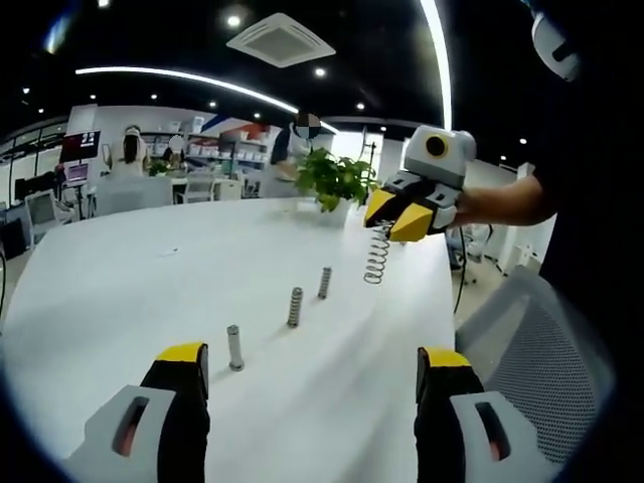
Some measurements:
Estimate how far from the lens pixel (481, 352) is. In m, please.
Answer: 0.24 metres
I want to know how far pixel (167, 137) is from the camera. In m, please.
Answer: 3.15 metres
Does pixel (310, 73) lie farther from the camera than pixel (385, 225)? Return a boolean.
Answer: true
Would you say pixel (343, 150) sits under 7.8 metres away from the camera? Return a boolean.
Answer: true
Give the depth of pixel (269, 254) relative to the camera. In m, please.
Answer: 0.50 metres
